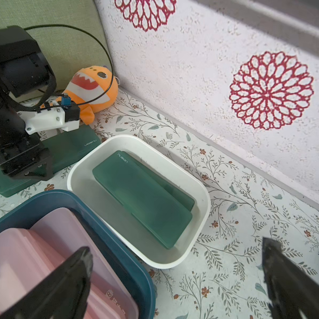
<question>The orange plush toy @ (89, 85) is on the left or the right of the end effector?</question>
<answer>Left</answer>
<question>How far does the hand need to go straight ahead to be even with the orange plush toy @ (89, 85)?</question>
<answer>About 39.0 centimeters</answer>
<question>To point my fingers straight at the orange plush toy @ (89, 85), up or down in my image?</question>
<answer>Up</answer>
